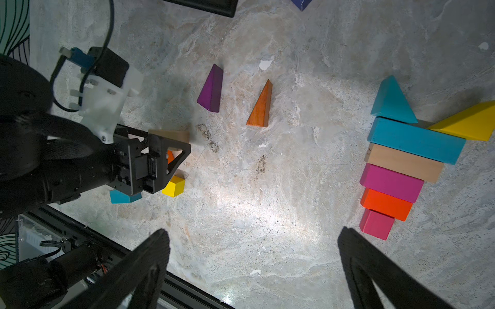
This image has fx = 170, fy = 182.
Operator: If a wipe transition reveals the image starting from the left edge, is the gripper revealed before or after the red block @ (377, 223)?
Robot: before
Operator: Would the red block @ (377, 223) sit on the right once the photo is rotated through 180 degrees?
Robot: no
